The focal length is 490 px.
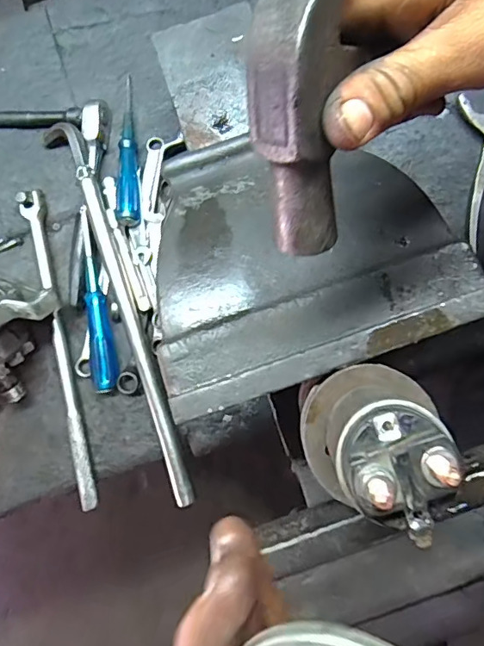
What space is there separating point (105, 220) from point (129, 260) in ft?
0.174

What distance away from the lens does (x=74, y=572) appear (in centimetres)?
133.9

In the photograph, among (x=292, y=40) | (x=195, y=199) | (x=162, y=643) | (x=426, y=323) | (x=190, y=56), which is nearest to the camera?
(x=292, y=40)

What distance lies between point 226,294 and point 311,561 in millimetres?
148

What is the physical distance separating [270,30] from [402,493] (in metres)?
0.178

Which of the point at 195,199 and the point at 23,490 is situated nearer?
the point at 195,199

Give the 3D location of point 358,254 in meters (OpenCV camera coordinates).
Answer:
(0.072, -0.047, 0.294)

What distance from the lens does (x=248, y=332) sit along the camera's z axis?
294 millimetres

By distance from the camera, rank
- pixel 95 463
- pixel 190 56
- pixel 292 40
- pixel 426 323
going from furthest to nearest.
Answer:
pixel 95 463 → pixel 190 56 → pixel 426 323 → pixel 292 40

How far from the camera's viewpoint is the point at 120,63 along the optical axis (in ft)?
1.913

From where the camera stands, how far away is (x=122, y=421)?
57.5 cm

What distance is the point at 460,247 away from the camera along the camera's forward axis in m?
0.283

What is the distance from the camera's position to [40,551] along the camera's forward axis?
4.408 ft

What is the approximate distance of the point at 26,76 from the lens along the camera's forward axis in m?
0.581

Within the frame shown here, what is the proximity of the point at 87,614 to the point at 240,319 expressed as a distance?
1.281m

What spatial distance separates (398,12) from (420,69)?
0.022 m

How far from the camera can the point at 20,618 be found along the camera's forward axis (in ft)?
5.031

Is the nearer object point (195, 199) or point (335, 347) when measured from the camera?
point (335, 347)

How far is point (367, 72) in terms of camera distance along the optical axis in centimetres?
15.9

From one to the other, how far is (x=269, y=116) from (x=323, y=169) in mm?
30

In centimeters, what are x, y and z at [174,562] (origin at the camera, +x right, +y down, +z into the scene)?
(-16.4, 55.8, 138.4)

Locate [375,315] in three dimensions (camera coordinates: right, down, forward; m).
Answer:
(0.078, -0.010, 0.285)

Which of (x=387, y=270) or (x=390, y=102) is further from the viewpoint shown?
(x=387, y=270)
